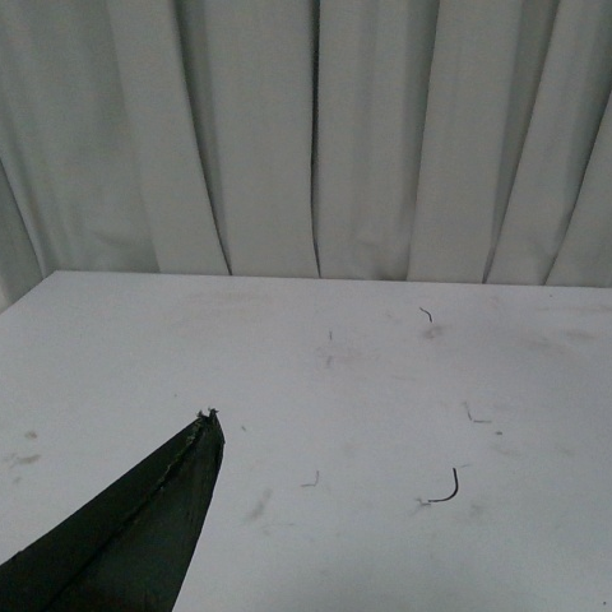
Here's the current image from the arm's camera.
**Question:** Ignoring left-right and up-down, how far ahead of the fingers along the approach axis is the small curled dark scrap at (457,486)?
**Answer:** I'd say 20.9 centimetres.

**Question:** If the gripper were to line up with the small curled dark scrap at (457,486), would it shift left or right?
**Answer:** Right for the small curled dark scrap at (457,486).

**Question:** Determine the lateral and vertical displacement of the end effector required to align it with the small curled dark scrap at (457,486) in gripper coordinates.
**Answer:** Go 5.8 centimetres to the right and 25.8 centimetres down.

